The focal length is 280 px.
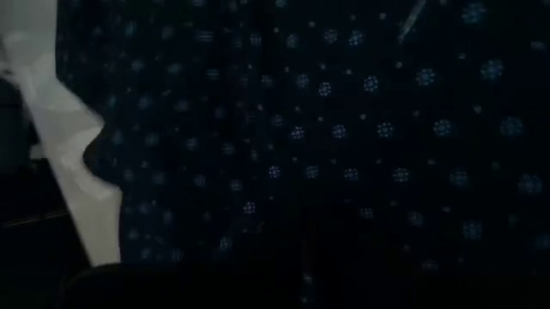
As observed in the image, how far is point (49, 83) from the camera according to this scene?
25.3 centimetres

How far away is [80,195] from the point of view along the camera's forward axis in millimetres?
240

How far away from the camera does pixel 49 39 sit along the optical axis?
0.25 metres

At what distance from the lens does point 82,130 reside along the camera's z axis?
0.752 ft

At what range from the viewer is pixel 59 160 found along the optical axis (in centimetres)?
25.3

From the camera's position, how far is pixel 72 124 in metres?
0.24

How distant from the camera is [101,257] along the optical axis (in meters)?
0.23

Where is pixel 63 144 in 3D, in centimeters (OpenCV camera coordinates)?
(-19.1, -1.0, 24.7)

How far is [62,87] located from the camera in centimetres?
24.2

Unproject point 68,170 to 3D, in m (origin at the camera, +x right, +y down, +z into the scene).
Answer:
(-0.186, 0.013, 0.247)

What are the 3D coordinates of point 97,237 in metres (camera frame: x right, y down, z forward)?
(-0.150, 0.069, 0.232)

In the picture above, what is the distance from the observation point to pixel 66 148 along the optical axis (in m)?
0.24
